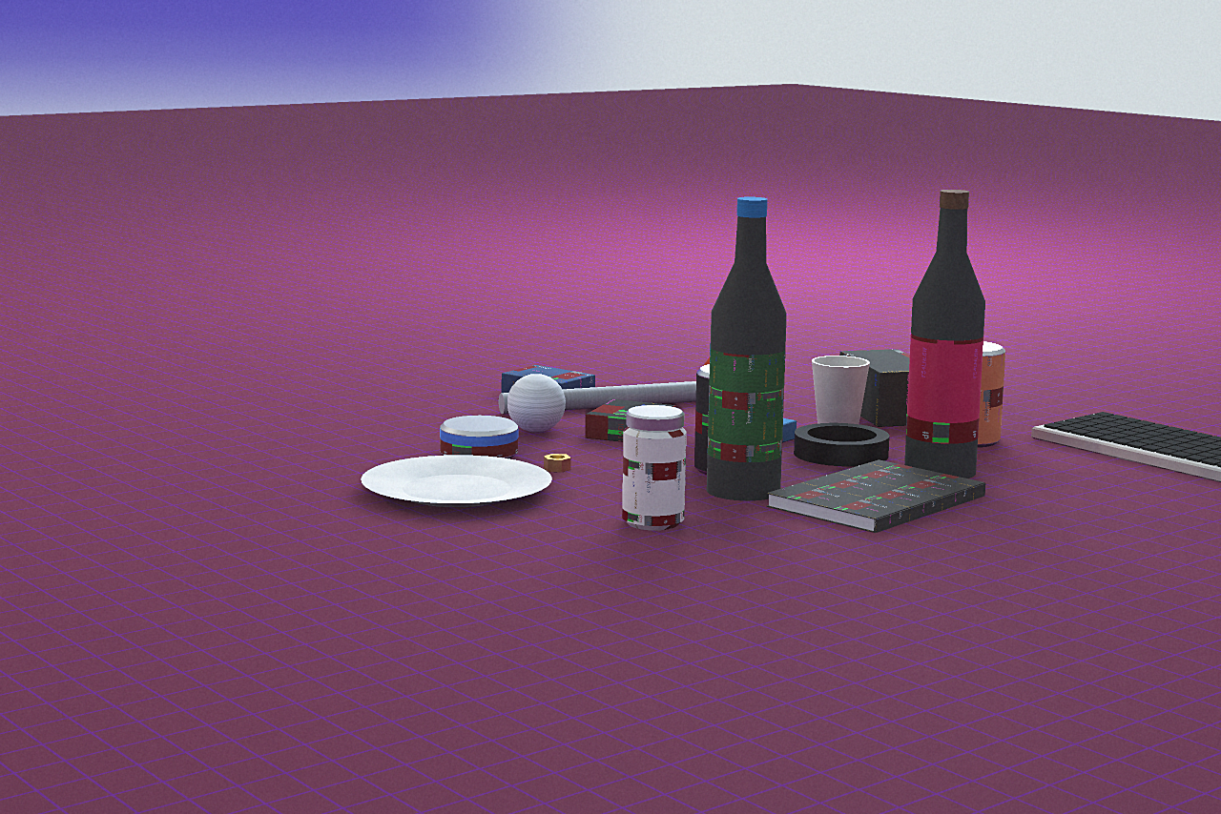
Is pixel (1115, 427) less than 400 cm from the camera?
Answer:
yes
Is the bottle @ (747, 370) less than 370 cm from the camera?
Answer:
yes
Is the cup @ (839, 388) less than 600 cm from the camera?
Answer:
yes
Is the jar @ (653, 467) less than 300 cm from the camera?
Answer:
yes
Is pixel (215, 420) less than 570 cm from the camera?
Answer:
yes
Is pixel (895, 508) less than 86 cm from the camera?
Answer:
no
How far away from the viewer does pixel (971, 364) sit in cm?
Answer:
about 214 cm
